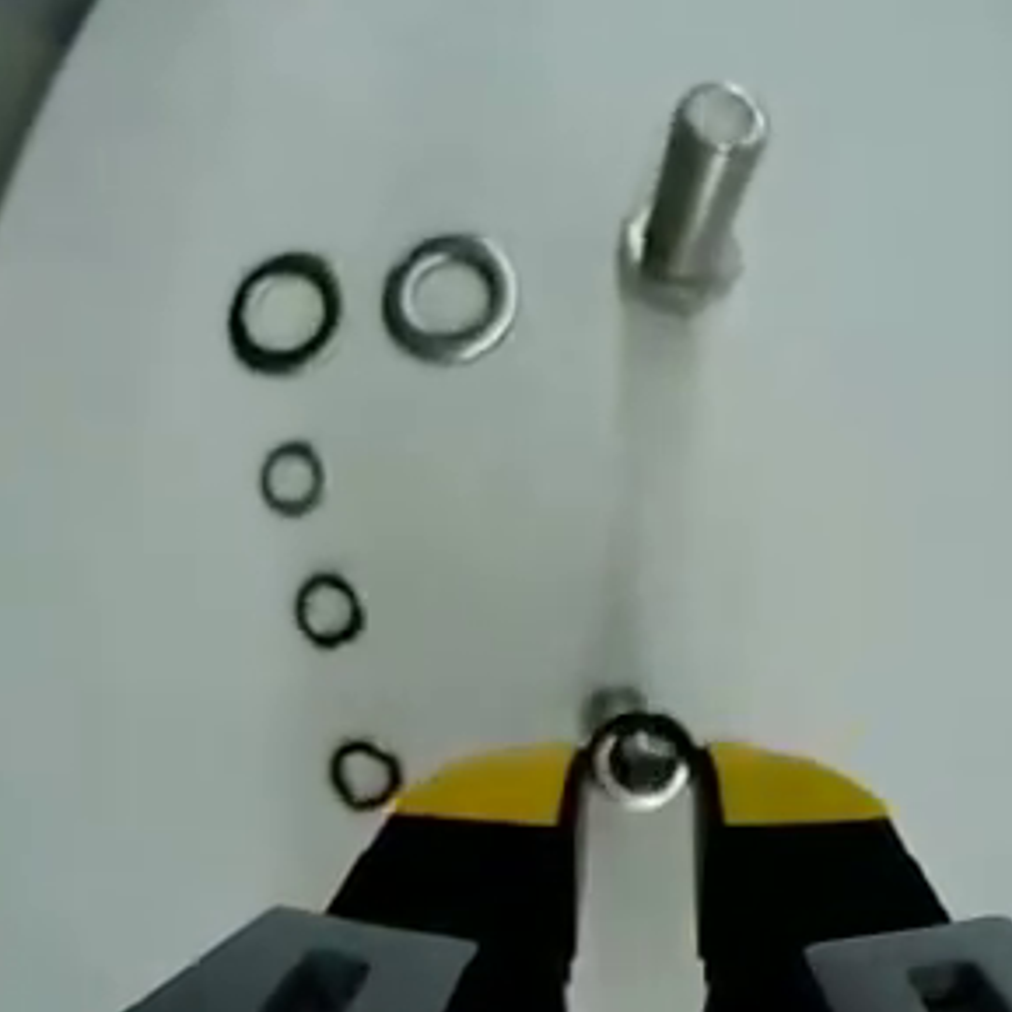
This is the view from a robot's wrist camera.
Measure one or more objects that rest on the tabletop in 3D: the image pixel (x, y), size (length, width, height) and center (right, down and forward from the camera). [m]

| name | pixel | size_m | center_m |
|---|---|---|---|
| silver metal bolt | [681, 253] | [0.030, 0.020, 0.065] | [0.040, -0.065, 0.153] |

